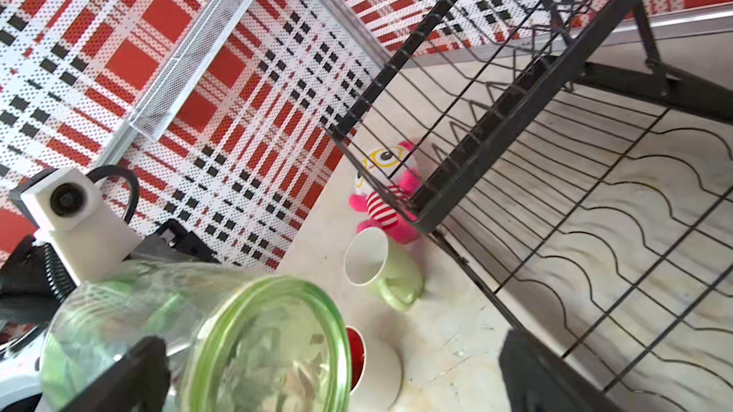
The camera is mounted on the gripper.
[request] open gripper how much for the pale green ceramic mug seen at (386,269) (cm)?
[reply] 7.0 cm.
[request] How long is the pale green ceramic mug seen at (386,269) from one end to the other (cm)?
[reply] 11.9 cm.
